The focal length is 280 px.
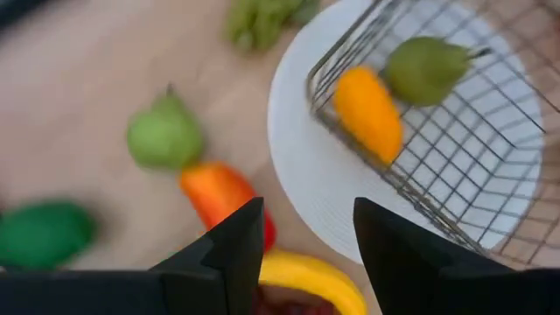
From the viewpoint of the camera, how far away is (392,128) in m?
0.31

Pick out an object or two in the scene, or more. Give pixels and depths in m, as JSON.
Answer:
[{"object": "green pear", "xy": [164, 136], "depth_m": 0.261}, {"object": "red-orange pepper", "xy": [219, 192], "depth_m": 0.276}, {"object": "banana", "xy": [306, 276], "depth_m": 0.300}]

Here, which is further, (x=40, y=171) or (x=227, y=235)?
(x=40, y=171)

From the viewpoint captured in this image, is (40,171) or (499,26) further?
(499,26)

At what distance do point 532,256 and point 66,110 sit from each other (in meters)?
0.60

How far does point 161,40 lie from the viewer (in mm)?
333

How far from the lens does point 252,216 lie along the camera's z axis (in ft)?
0.28

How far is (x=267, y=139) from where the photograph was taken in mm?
340

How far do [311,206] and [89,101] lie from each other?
0.28 meters

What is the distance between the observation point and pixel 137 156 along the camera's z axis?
0.880 ft

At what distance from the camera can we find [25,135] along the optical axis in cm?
30.7

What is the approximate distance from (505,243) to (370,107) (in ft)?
0.88

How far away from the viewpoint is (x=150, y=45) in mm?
331

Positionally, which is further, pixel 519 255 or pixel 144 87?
pixel 519 255

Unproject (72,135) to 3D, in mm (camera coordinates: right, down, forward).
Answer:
(-235, -28, 313)

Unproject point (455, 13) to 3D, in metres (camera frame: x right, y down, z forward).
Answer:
(0.237, -0.200, 0.383)

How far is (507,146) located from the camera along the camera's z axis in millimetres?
377

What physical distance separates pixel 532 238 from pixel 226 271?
474mm
